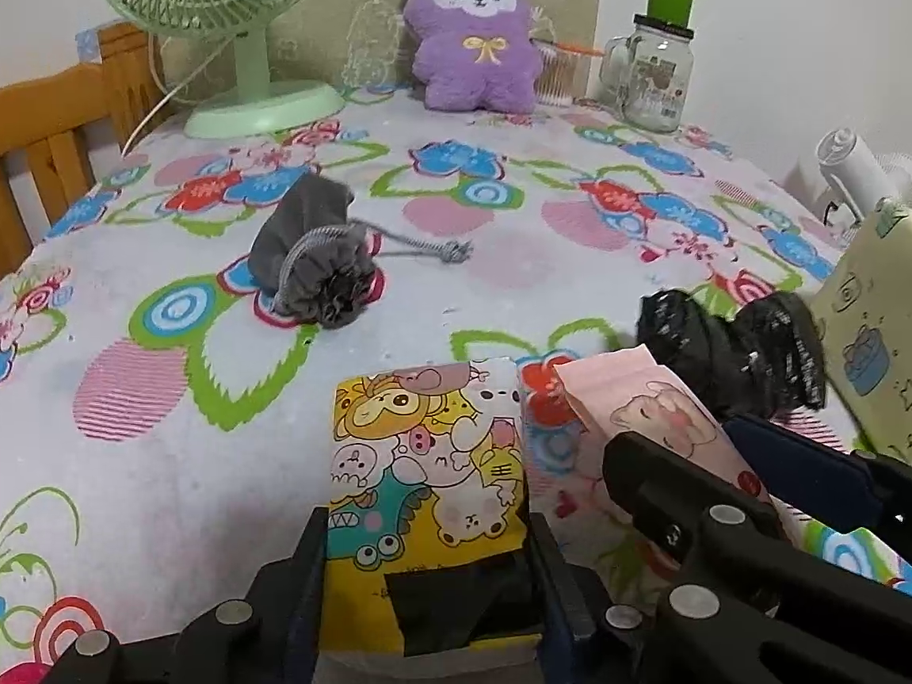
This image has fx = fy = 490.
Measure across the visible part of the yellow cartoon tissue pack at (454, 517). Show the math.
True span ≈ 4.2 cm
Edge pixels: (328, 528), (524, 512)
Span in pixels = √((524 − 328)² + (528 − 512)²) = 197 px
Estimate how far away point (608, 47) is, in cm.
43.7
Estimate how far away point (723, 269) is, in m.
0.26
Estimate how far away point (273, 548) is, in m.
0.14
